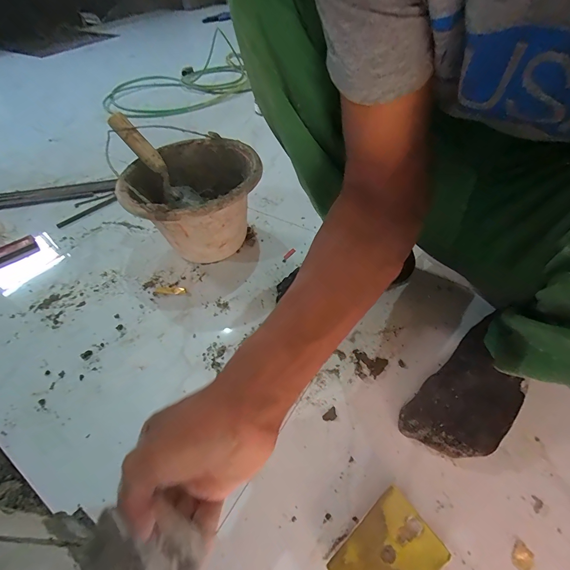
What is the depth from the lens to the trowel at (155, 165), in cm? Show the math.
Edge pixels: (108, 117), (192, 206)
Real size across the line of sight ≈ 23.7 cm
Size in the image = √((192 - 108)² + (206 - 117)²) = 122 px
Focal length ≈ 320 px
Distance = focal length · real size / size in the image = 320 · 23.7 / 122 = 62.2 cm
